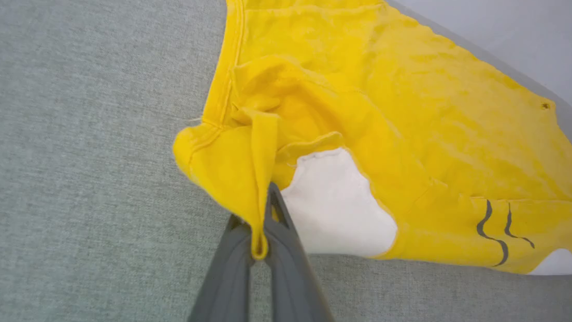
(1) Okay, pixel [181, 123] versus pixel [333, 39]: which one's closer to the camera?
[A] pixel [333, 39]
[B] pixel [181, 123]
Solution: [B] pixel [181, 123]
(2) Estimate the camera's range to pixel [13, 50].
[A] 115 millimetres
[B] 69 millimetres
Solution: [A] 115 millimetres
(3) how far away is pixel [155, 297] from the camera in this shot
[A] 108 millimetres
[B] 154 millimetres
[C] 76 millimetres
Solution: [A] 108 millimetres
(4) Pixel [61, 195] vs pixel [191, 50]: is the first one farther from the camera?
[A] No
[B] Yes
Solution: [A] No
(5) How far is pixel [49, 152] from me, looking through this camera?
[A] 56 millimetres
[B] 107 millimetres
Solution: [B] 107 millimetres
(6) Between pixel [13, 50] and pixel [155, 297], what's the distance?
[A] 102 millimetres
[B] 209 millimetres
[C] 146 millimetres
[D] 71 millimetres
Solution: [C] 146 millimetres
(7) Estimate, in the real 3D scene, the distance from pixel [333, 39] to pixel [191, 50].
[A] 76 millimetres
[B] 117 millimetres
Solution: [B] 117 millimetres
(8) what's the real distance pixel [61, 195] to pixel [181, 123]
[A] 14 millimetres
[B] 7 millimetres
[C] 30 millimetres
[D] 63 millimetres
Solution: [D] 63 millimetres
